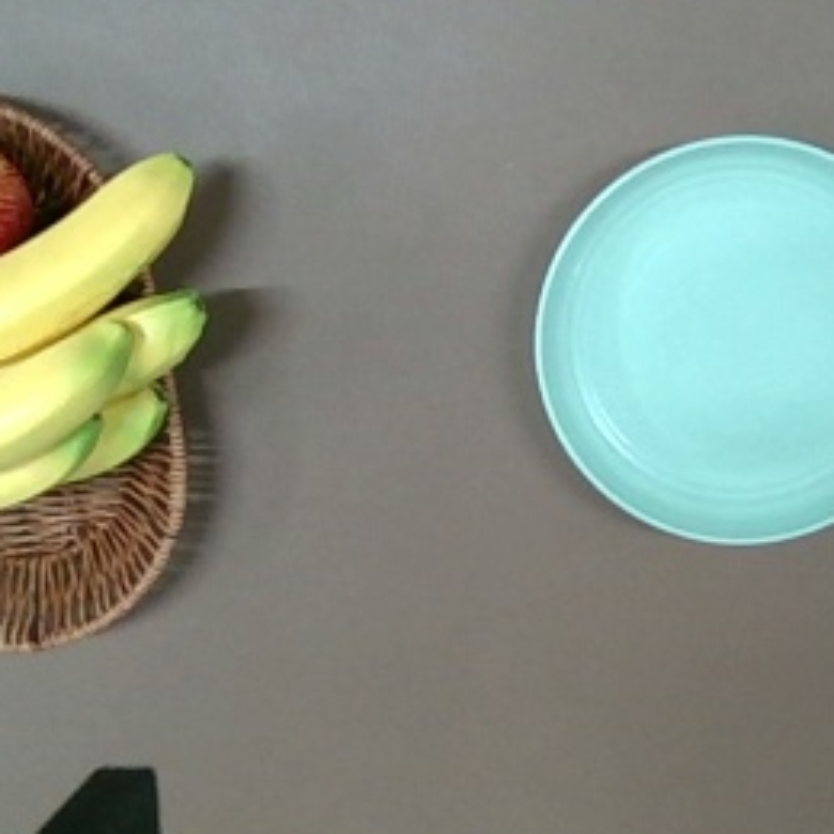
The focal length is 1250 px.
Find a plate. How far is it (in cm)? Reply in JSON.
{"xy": [745, 299], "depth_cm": 61.2}
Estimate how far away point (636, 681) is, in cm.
66.0
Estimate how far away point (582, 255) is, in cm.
59.9
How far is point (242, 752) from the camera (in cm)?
67.4
